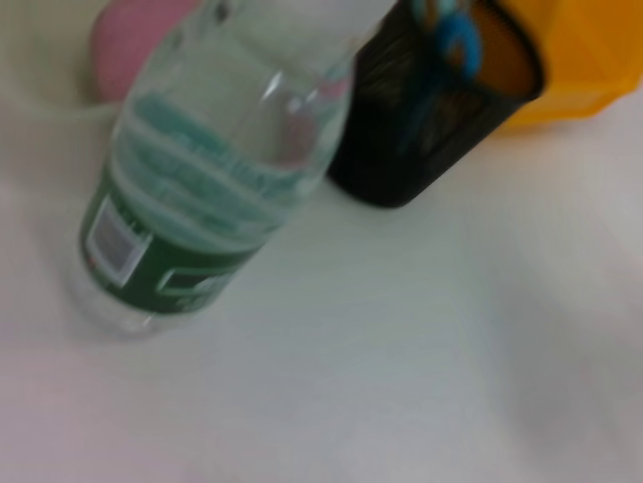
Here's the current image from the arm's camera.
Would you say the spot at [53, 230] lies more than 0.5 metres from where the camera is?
no

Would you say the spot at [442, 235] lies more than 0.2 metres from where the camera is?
yes

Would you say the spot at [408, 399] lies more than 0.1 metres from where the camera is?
yes

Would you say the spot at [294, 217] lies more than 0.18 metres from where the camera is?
yes

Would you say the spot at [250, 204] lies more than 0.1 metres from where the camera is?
yes

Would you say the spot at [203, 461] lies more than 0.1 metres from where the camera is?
yes

